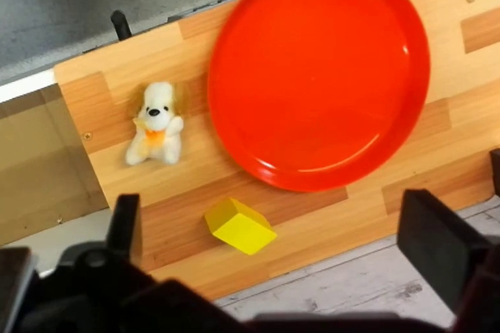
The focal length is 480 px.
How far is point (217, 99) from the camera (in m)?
0.380
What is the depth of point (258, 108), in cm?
39.3
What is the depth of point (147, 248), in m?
0.422
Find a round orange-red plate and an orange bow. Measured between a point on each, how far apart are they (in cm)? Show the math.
Round orange-red plate: at (318, 74), depth ≈ 38.8 cm
Orange bow: at (155, 138), depth ≈ 36.8 cm
Difference across the image ≈ 14.1 cm
Depth difference = 38.8 − 36.8 = 2.0 cm
Total distance = √(difference across the image² + depth difference²) = √(14.1² + 2.0²) = 14.2 cm
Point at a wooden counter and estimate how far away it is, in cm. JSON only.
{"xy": [484, 68], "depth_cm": 39.6}
